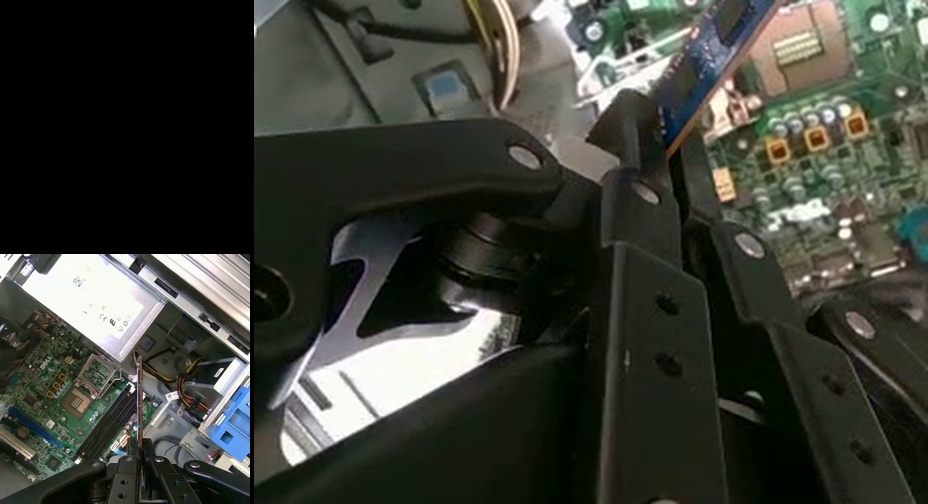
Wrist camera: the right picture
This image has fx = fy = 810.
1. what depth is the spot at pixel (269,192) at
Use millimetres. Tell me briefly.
Measured from the camera, the spot at pixel (269,192) is 81 millimetres away.
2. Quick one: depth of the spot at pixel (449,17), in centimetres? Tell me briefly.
The camera sees the spot at pixel (449,17) at a depth of 35.0 centimetres.
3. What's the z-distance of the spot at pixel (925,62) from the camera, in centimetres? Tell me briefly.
Seen from the camera, the spot at pixel (925,62) lies at a depth of 34.5 centimetres.
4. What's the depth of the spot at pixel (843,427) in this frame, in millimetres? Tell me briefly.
The estimated depth of the spot at pixel (843,427) from the camera is 85 millimetres.
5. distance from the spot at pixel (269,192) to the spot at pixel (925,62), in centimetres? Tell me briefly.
From the spot at pixel (269,192) to the spot at pixel (925,62) it is 32.9 centimetres.
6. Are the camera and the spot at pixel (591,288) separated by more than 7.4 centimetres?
Yes
